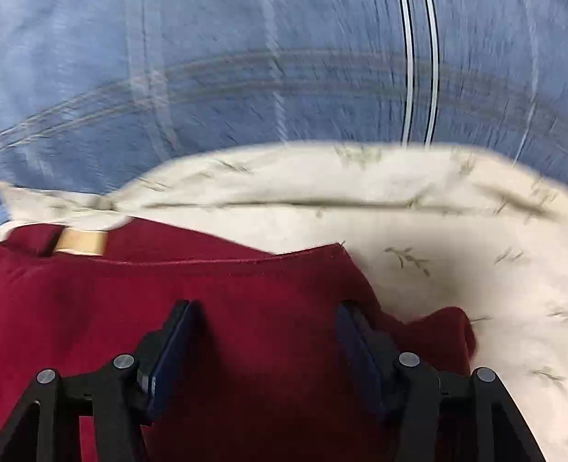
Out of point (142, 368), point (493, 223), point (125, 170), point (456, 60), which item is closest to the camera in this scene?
point (142, 368)

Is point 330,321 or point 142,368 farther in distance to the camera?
point 330,321

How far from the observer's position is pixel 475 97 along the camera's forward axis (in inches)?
4.28

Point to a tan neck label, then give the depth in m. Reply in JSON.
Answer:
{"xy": [81, 242], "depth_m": 0.149}

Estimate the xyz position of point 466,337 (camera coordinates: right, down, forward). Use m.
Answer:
(0.077, 0.044, 0.095)

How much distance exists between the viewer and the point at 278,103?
13.3 centimetres

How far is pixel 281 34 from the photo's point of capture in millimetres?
112

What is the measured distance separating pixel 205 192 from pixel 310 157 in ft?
0.20

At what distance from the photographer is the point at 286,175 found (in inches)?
5.72

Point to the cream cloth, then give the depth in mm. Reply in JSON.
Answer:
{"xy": [488, 266], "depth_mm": 116}

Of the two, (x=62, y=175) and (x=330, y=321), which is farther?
(x=62, y=175)

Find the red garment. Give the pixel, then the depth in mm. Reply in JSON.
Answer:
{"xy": [175, 294], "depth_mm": 117}

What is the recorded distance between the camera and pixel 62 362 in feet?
0.31

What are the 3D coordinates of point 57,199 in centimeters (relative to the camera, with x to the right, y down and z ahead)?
(-19.8, -2.8, 19.0)

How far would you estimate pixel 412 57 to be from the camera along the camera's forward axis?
0.11 meters

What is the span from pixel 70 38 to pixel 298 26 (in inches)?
6.02

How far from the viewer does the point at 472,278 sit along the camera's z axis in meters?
0.12

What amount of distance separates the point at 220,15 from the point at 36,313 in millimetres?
180

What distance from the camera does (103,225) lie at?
15.6 centimetres

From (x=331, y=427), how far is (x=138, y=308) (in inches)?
3.75
